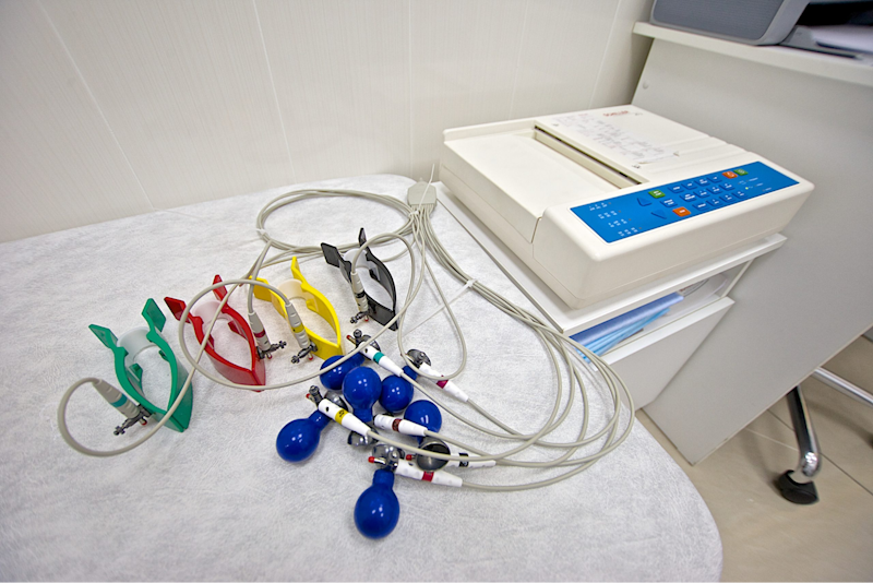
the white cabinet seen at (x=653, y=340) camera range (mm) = 650
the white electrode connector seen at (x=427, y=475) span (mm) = 53
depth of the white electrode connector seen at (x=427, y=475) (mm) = 350
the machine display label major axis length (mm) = 230
